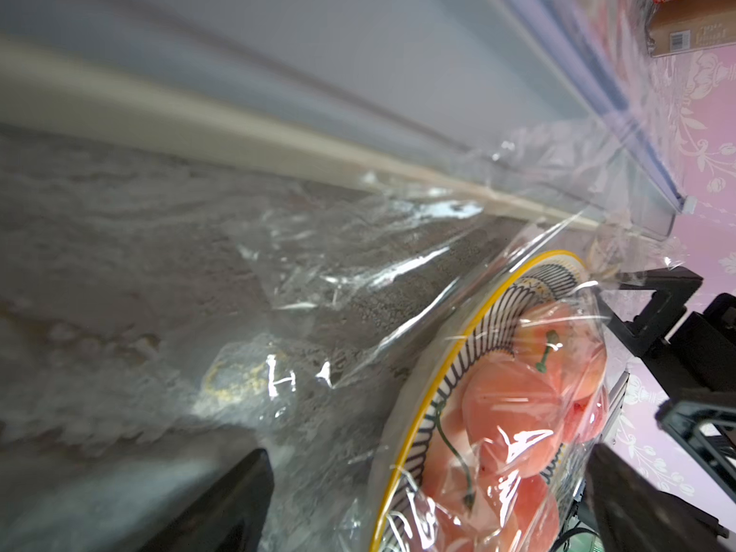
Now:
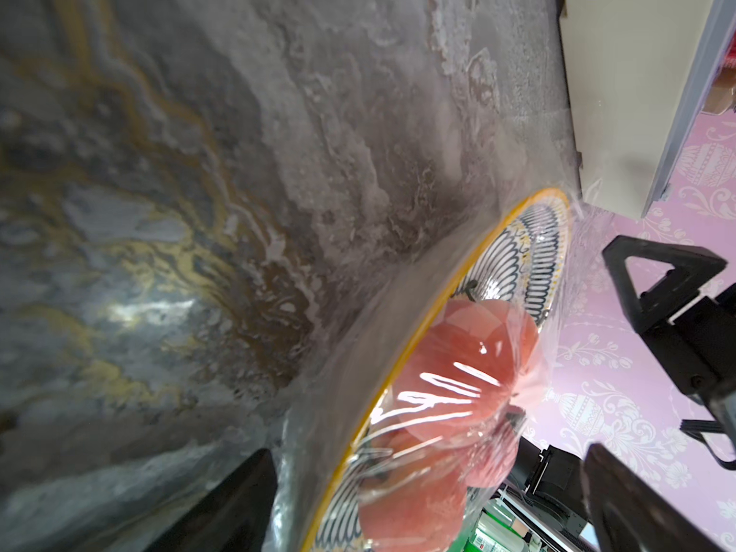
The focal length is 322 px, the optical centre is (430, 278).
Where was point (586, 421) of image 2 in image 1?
hidden
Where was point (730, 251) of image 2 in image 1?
out of view
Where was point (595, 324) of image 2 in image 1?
hidden
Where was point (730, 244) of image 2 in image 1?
out of view
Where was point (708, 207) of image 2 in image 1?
out of view
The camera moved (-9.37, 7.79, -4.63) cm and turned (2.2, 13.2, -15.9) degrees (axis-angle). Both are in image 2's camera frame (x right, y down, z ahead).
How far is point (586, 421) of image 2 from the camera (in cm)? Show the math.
Same point in image 1: hidden, so can't triangulate
Depth ≈ 74.2 cm
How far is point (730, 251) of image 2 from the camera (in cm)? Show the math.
Same point in image 1: out of view, so can't triangulate
Depth ≈ 63.0 cm
